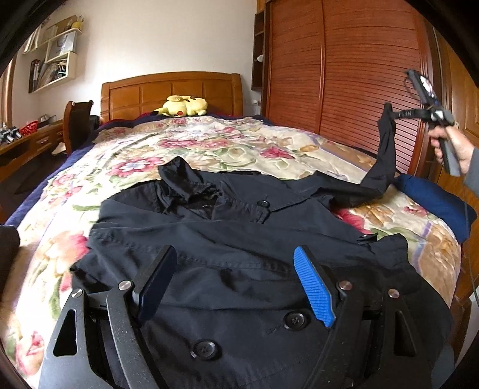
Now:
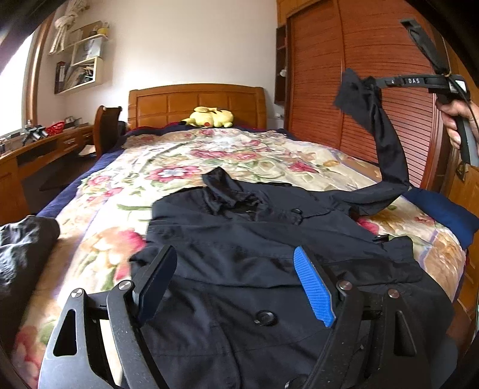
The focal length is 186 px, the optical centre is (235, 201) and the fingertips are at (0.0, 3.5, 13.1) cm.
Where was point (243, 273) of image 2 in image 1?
[183, 289]
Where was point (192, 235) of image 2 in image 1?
[133, 239]
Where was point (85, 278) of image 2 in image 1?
[36, 288]
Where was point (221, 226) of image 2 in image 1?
[165, 227]
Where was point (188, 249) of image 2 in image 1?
[125, 257]
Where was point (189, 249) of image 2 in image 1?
[126, 256]
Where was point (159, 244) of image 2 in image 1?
[96, 252]
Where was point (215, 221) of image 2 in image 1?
[162, 221]
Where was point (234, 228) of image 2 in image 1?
[180, 229]
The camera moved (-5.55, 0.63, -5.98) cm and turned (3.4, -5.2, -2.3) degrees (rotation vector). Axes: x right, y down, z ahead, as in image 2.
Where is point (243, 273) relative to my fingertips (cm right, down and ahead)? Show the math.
Same point in image 1: (183, 289)
Lens distortion: too large to triangulate
Estimated depth: about 24.1 cm
Right of the camera: about 1.2 cm
Down from the camera: about 9.9 cm
From the fingertips = (right, down, depth) - fingertips = (1.2, 9.9, 24.1) - (0.0, 3.5, 13.1) = (1.2, 6.4, 11.0) cm
Between the fingers? no
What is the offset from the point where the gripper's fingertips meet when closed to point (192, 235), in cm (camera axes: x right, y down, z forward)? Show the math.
Same point in image 1: (133, 239)
Lens distortion: too large to triangulate
Estimated depth: about 30.0 cm
Right of the camera: about -7.2 cm
Down from the camera: about 5.7 cm
From the fingertips = (right, down, depth) - fingertips = (-7.2, 5.7, 30.0) - (0.0, 3.5, 13.1) = (-7.2, 2.2, 16.9) cm
Between the fingers? no
